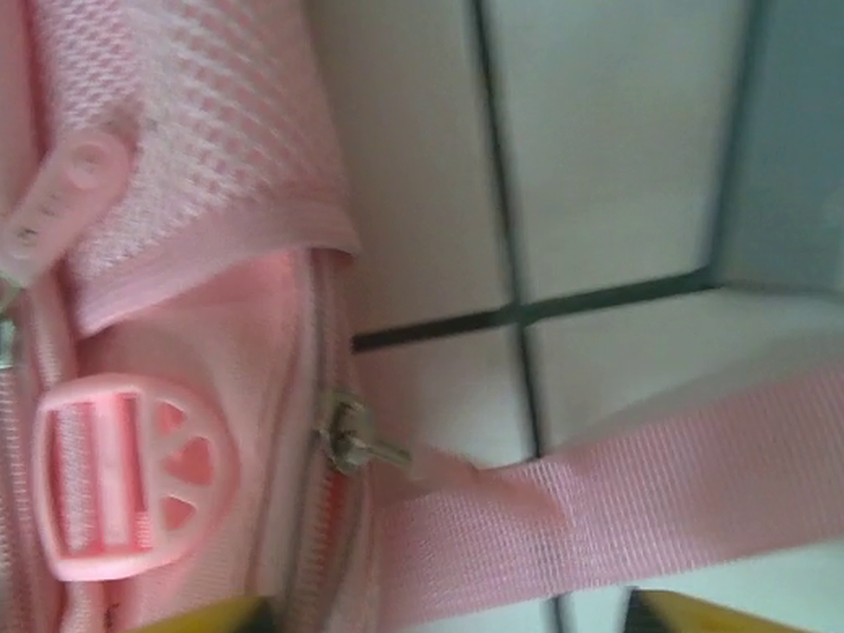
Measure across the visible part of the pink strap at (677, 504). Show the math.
True size ≈ 2.6 cm
Edges: (653, 422), (696, 565)
Apparent size = √((696 - 653)² + (565 - 422)²) = 149 px
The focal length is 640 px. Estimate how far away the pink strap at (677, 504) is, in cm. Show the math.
Depth = focal length × true size / apparent size = 640 × 2.6 / 149 = 11.2 cm
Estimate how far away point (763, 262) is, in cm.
10.0
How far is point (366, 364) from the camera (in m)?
0.143
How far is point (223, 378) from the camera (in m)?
0.107
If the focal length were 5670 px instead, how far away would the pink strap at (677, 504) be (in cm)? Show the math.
Depth = focal length × true size / apparent size = 5670 × 2.6 / 149 = 98.9 cm
